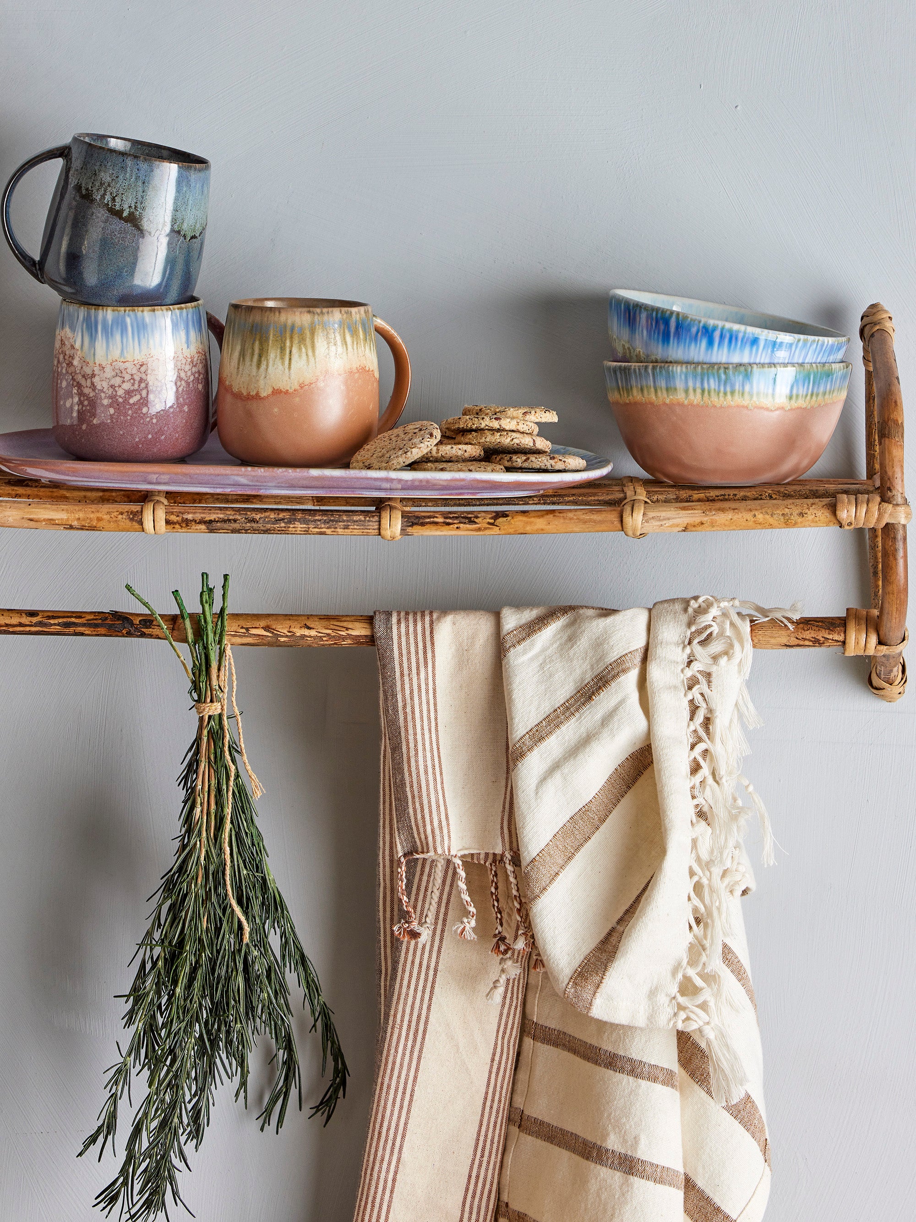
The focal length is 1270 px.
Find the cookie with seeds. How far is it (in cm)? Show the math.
Position in the image: (486, 424)
Edge pixels: (442, 423), (537, 425)
Size in the image = sqrt((537 - 442)**2 + (425 - 423)**2) = 95 px
Real size ~ 5.7 cm
Depth = focal length * real size / size in the image = 1270 * 5.7 / 95 = 76.2 cm
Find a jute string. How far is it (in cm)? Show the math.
Position in the image: (209, 771)
Edge pixels: (226, 644), (243, 940)
Size in the image = sqrt((243 - 226)**2 + (940 - 644)**2) = 296 px
Real size ~ 19.0 cm
Depth = focal length * real size / size in the image = 1270 * 19.0 / 296 = 81.5 cm
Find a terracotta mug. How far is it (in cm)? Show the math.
Position in the image: (303, 380)
Edge pixels: (218, 395), (408, 363)
Size in the image = sqrt((408 - 218)**2 + (395 - 363)**2) = 193 px
Real size ~ 11.5 cm
Depth = focal length * real size / size in the image = 1270 * 11.5 / 193 = 75.7 cm
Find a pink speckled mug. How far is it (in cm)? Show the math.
Position in the image: (131, 381)
Edge pixels: (54, 425), (208, 339)
Size in the image = sqrt((208 - 54)**2 + (425 - 339)**2) = 176 px
Real size ~ 10.5 cm
Depth = focal length * real size / size in the image = 1270 * 10.5 / 176 = 75.8 cm
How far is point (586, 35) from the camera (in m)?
0.852
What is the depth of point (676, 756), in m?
0.779
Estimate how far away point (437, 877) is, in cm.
87.3
